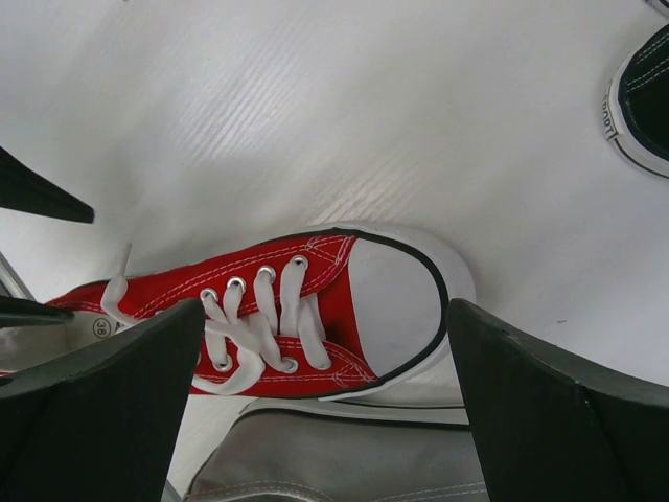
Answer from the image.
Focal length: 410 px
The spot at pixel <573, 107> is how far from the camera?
around 7.5 inches
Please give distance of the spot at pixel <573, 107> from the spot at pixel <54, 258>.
around 13.1 inches
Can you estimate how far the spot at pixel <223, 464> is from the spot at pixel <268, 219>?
around 5.2 inches
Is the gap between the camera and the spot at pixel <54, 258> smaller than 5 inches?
no
